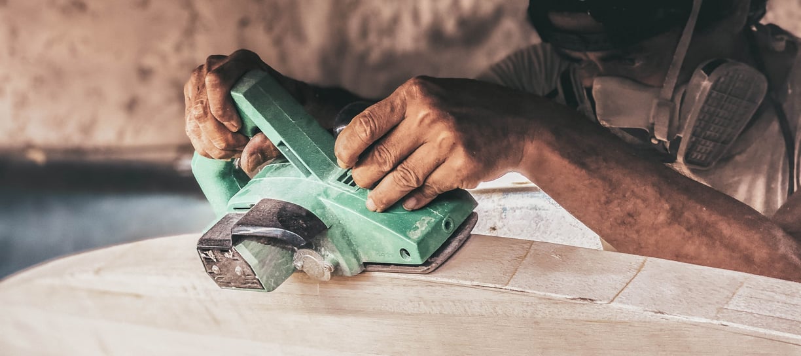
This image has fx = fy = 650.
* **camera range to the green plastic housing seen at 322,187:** 59.5 cm
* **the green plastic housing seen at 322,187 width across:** 13.1 cm
